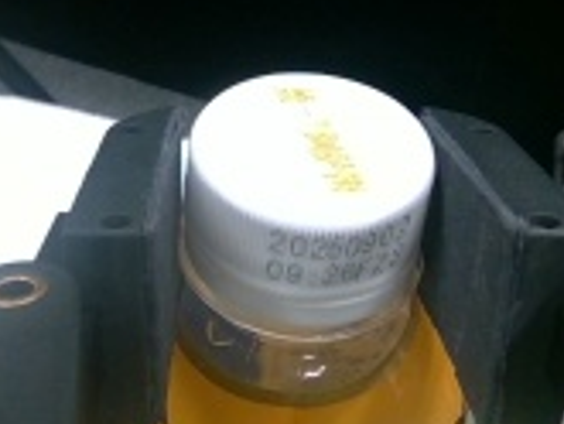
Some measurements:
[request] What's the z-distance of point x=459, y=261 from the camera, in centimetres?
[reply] 8.9 cm
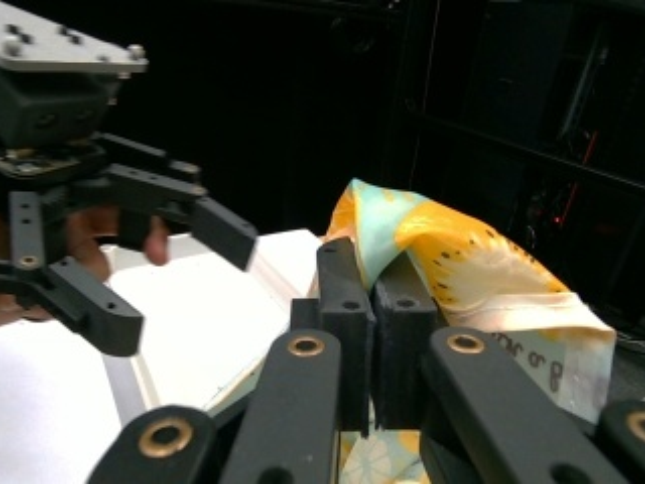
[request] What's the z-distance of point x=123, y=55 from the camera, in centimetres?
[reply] 20.4 cm
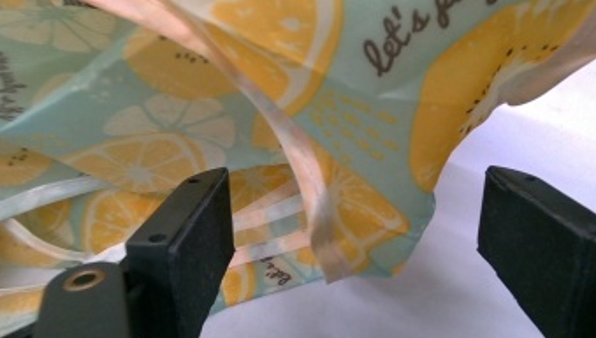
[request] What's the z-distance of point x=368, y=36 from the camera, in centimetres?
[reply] 6.2 cm
